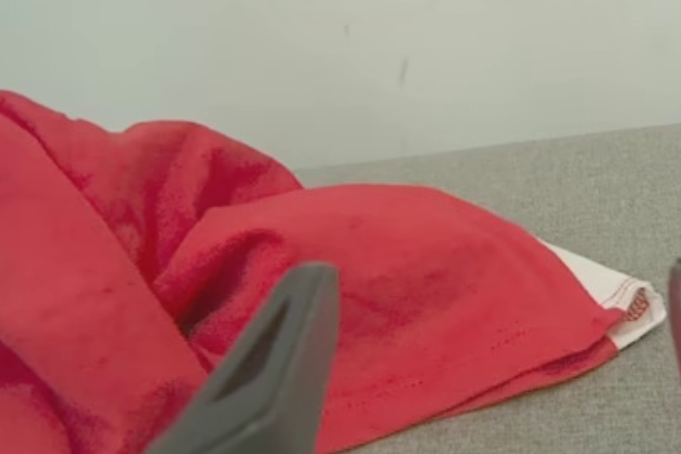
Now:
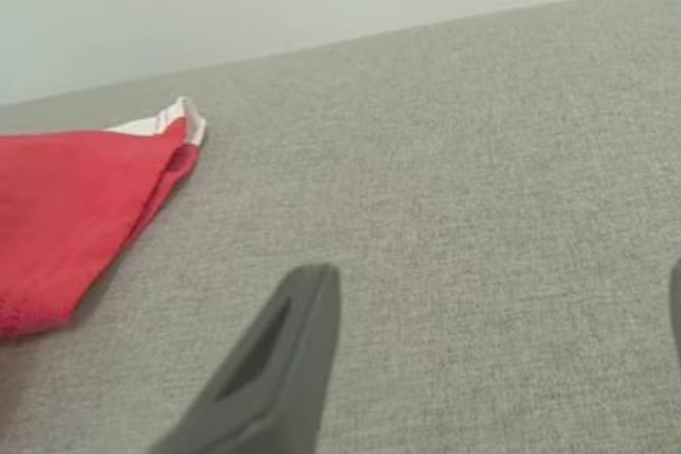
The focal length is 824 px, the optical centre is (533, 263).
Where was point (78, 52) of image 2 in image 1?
hidden
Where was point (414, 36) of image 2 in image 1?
[548, 156]
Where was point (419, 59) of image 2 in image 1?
[555, 184]
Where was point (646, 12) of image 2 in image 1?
out of view
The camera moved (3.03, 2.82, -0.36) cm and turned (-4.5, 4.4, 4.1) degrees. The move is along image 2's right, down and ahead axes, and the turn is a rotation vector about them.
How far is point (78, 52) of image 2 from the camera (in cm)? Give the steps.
In image 1: hidden, so can't triangulate
Estimated depth: about 59.4 cm
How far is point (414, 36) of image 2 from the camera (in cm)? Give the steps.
In image 1: (548, 156)
Lens distortion: small
With the camera's turn undone = (548, 156) rotated by (4.5, -4.4, -4.1) degrees = (474, 91)
Shift in x = 474 - 414 = 60 px
Pixels from centre = 474 - 533 = -59 px
Depth = (focal length * move right - pixels from centre * move ahead) / shift = (824 * 3.03 - (-59) * (-0.36)) / 60 = (2496.72 - 21.24) / 60 = 2475.48 / 60 = 41.3 cm
